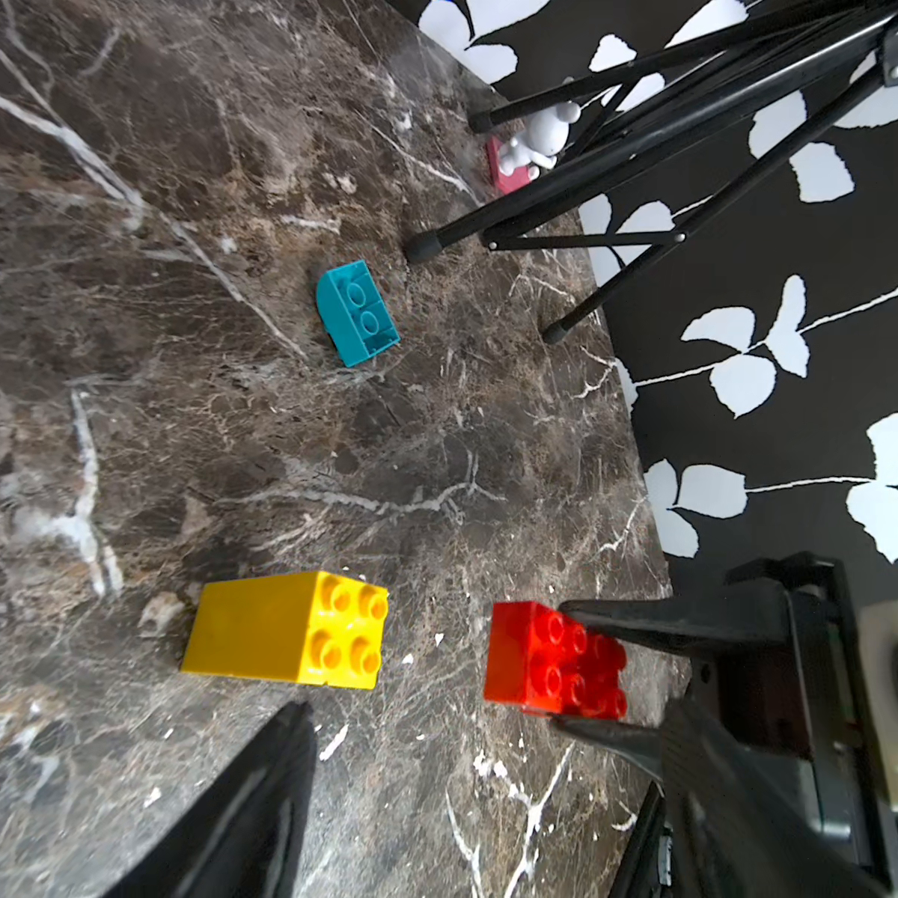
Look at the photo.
(1) how much do we shift the wrist sideways to center the fingers on the yellow lego brick at pixel (295, 628)
Use centimetres. Positive means right.
Solution: -5.9
(2) Is the blue brick at pixel (361, 328) to the gripper's left or to its right?
Solution: left
(3) By how much should the gripper move forward to bring its tips level with the yellow lego brick at pixel (295, 628)? Use centimetres.
Solution: 5.5
(4) need the TCP aimed at the blue brick at pixel (361, 328), camera frame up or down?
Solution: up
